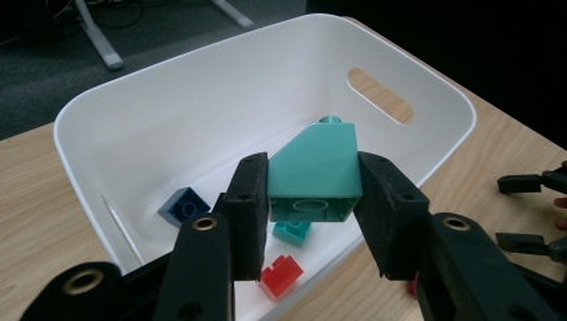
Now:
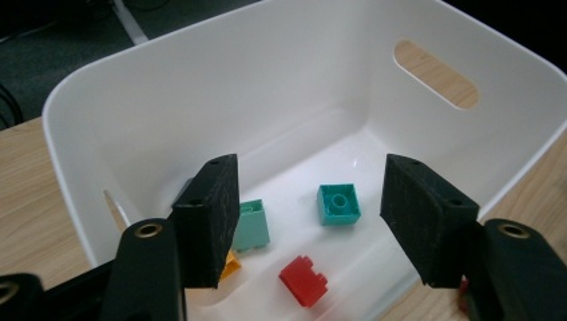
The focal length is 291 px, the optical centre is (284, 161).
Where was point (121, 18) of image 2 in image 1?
[90, 35]
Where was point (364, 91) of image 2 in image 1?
[325, 109]
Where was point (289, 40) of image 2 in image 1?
[259, 67]
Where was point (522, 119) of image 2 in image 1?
[444, 132]
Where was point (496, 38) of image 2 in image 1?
[421, 69]
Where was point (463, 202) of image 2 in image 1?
on the gripper
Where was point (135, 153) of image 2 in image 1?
[124, 164]
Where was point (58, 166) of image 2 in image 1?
[72, 173]
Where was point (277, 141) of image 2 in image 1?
[250, 153]
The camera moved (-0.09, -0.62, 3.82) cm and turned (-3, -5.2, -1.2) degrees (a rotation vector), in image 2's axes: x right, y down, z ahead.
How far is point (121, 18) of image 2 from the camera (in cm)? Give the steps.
In image 1: (90, 35)
Lens distortion: small
Corrected for the turn = (90, 35) rotated by (3, 5.2, 1.2) degrees = (125, 20)
Disparity in x = 125 − 121 = 4 px, too small to triangulate
Depth by eye ≈ 146.2 cm
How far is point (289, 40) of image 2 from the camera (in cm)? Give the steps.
In image 1: (259, 67)
Lens distortion: small
Corrected for the turn = (259, 67) rotated by (3, 5.2, 1.2) degrees = (287, 50)
Disparity in y = 50 − 40 = 10 px
Pixels from centre = 50 − 161 = -111 px
Depth = (focal length × move down − pixels from centre × move ahead) ÷ disparity = (291 × (-0.62) − (-111) × 3.82) ÷ 10 = (-180.42 − (-424.02)) ÷ 10 = 243.6 ÷ 10 = 24.4 cm
